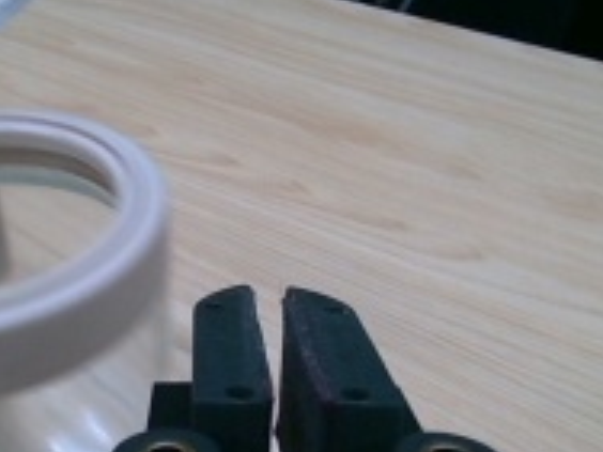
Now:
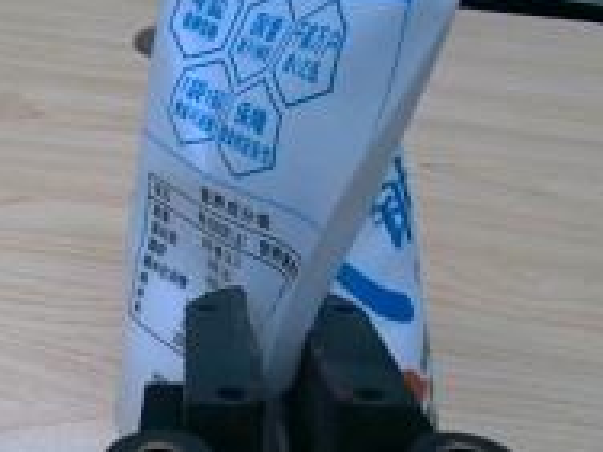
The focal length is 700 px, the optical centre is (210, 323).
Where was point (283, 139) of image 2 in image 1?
out of view
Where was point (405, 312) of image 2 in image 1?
out of view
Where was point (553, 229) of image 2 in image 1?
out of view
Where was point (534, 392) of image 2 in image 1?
out of view
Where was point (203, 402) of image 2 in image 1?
on the gripper
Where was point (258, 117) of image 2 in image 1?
out of view
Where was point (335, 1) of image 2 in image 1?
out of view
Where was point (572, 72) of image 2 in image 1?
out of view
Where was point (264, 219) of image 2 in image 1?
out of view
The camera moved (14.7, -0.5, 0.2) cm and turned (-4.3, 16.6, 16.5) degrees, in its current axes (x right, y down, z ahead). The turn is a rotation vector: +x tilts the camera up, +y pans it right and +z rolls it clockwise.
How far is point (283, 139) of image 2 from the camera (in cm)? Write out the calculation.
Match in image 1: out of view, so can't triangulate
Depth ~ 9.7 cm
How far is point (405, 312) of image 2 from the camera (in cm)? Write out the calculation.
Match in image 1: out of view, so can't triangulate
Depth ~ 12.5 cm
